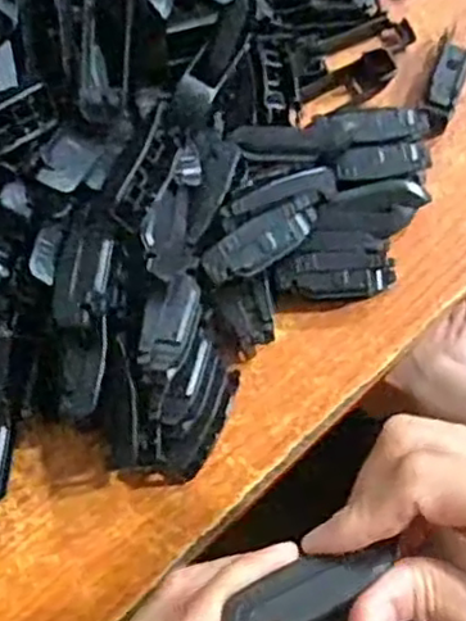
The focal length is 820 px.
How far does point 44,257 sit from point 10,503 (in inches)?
3.79

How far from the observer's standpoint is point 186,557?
0.310m

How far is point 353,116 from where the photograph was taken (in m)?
0.343

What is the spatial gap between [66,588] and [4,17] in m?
0.208

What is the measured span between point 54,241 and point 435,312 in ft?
0.506

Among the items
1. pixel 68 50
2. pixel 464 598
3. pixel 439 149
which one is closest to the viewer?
pixel 464 598

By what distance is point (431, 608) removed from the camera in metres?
0.227

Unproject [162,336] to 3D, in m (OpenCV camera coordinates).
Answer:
(-0.024, 0.010, 0.291)

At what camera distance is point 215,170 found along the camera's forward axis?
0.324m

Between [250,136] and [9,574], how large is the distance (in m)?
0.192

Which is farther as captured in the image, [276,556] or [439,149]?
[439,149]

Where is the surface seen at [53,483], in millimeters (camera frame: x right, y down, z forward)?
(-69, 67, 322)

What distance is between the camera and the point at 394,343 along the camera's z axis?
0.331 meters

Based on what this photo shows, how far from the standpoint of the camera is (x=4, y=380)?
1.020 feet

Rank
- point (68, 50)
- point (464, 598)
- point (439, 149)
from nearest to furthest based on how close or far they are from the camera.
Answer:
point (464, 598), point (68, 50), point (439, 149)

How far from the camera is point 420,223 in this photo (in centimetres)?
34.8

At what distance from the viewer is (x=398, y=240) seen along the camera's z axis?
0.346m

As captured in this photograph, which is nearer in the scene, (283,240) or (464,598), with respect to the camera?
(464,598)

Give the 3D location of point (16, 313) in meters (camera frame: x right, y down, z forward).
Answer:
(-0.078, 0.001, 0.304)

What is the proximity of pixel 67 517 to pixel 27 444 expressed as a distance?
33mm

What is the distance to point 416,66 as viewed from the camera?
1.208 feet

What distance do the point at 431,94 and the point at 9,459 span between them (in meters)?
0.232
